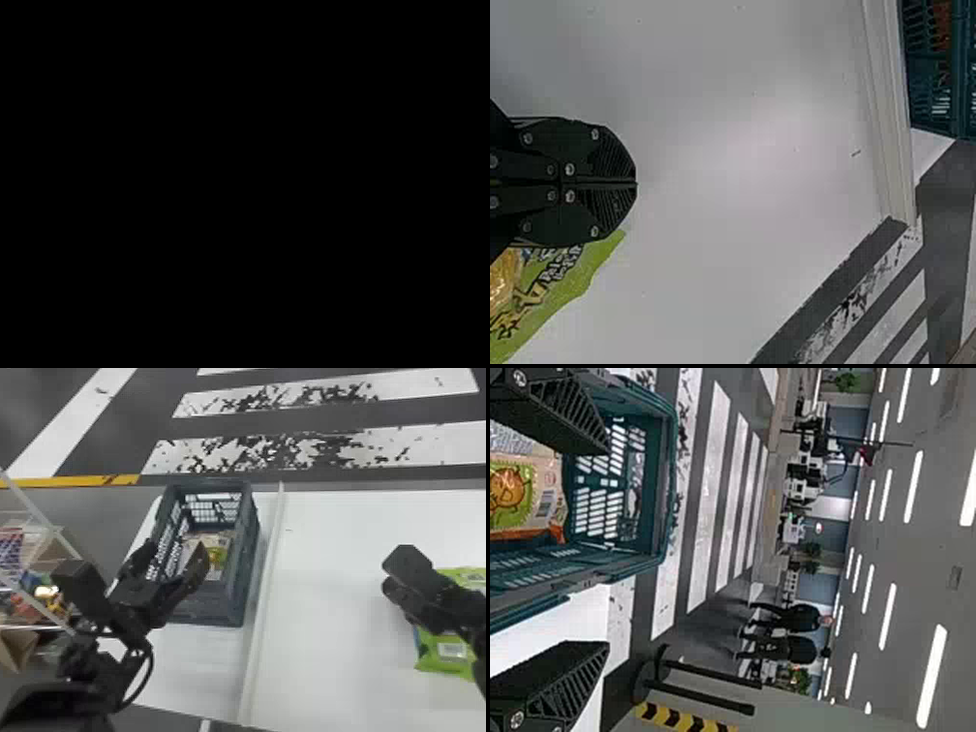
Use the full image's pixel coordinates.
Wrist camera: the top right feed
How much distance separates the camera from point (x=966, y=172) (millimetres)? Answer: The depth is 2630 mm.
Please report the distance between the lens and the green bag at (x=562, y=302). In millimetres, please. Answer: I'd estimate 226 mm.
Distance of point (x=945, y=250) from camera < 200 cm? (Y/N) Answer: N
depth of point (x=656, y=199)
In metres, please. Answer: It's about 0.245 m away.
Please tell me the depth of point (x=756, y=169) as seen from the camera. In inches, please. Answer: 11.5 in.
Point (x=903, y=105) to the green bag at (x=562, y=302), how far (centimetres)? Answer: approx 33.9 cm
